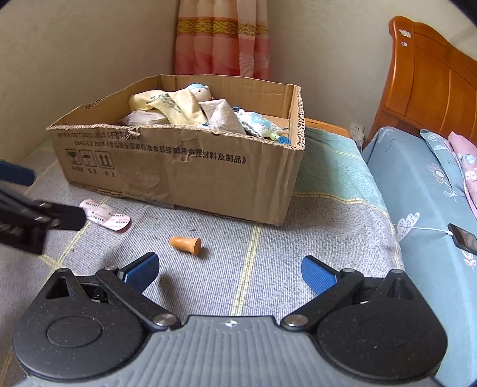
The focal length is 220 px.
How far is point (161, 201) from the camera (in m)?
0.192
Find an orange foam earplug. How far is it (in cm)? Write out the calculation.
Location: (186, 245)
Opposite edges: (170, 245), (201, 247)
Apparent size = sqrt((201 - 170)^2 + (247 - 245)^2) = 31 px
Real size ≈ 2.4 cm
Distance from the camera = focal length * real size / apparent size = 220 * 2.4 / 31 = 17.0 cm
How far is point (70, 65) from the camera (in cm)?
29.9
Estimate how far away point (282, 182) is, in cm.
14.9
